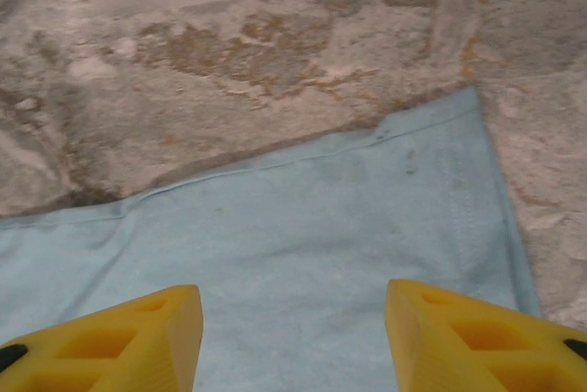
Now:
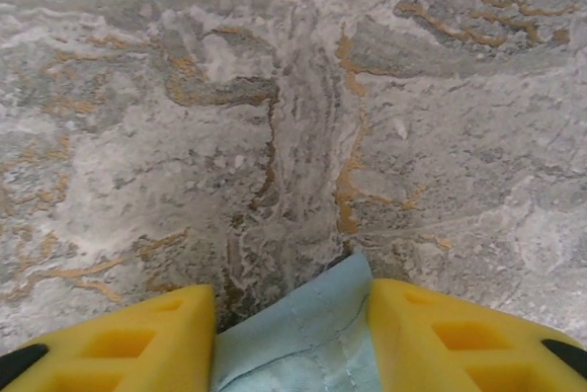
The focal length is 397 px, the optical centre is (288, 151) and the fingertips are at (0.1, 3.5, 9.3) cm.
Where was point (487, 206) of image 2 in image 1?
[555, 69]
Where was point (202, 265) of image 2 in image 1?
[385, 87]
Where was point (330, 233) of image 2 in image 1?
[456, 77]
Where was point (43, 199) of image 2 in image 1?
[316, 47]
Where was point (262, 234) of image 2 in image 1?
[418, 74]
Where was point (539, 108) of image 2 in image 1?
out of view
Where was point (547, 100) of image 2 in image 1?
out of view
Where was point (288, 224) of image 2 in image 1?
[433, 69]
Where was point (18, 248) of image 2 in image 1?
[300, 70]
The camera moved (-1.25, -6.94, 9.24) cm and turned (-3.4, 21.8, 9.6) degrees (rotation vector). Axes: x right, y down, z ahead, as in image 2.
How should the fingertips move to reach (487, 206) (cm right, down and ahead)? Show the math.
Same point in image 1: (555, 69)
Lens distortion: small
Without the rotation = (555, 69) rotated by (3.4, -21.8, -9.6) degrees = (360, 32)
Shift in y = 32 - 206 = -174 px
Pixels from centre = 32 - 151 = -119 px
Depth = (focal length * move down - pixels from centre * move ahead) / shift = (397 * (-6.94) - (-119) * 9.24) / (-174) = (-2755.18 - (-1099.56)) / (-174) = -1655.62 / (-174) = 9.5 cm
Right of the camera = (x - centre x) * depth / focal length = (487 - 288) * 9.5 / 397 = 4.8 cm
Down from the camera = (y - centre y) * depth / focal length = (206 - 151) * 9.5 / 397 = 1.3 cm
Offset = (right, down, depth) - fingertips = (4.8, 1.3, 9.5) - (0.1, 3.5, 9.3) = (4.7, -2.2, 0.2) cm
Between the fingers? no
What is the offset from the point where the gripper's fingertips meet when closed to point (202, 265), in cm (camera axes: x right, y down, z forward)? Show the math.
Same point in image 1: (385, 87)
Lens distortion: small
Without the rotation = (385, 87) rotated by (3.4, -21.8, -9.6) degrees = (219, 61)
Shift in y = 61 - 265 = -204 px
Pixels from centre = 61 - 151 = -90 px
Depth = (focal length * move down - pixels from centre * move ahead) / shift = (397 * (-6.94) - (-90) * 9.24) / (-204) = (-2755.18 - (-831.6)) / (-204) = -1923.58 / (-204) = 9.4 cm
Right of the camera = (x - centre x) * depth / focal length = (202 - 288) * 9.4 / 397 = -2.0 cm
Down from the camera = (y - centre y) * depth / focal length = (265 - 151) * 9.4 / 397 = 2.7 cm
Offset = (right, down, depth) - fingertips = (-2.0, 2.7, 9.4) - (0.1, 3.5, 9.3) = (-2.1, -0.8, 0.1) cm
Between the fingers? maybe
